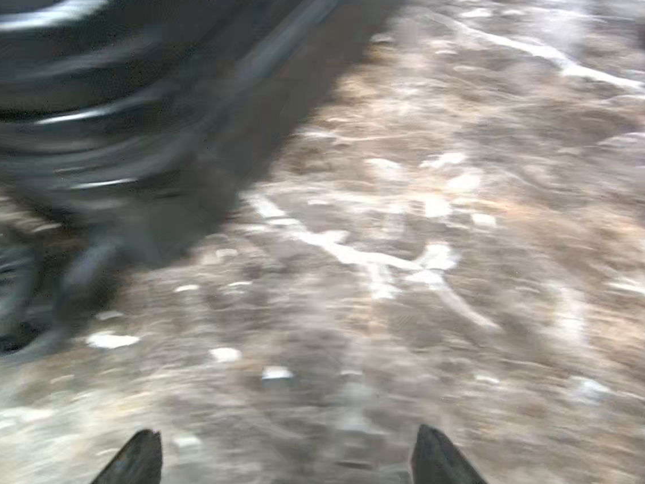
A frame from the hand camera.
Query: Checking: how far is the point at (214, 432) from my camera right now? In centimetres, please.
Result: 18.2 cm.
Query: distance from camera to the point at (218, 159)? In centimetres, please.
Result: 17.9 cm.
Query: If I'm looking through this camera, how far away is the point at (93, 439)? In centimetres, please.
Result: 17.1 cm.
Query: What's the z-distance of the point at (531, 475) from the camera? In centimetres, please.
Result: 19.9 cm.
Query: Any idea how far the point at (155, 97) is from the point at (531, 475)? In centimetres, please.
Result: 22.7 cm.
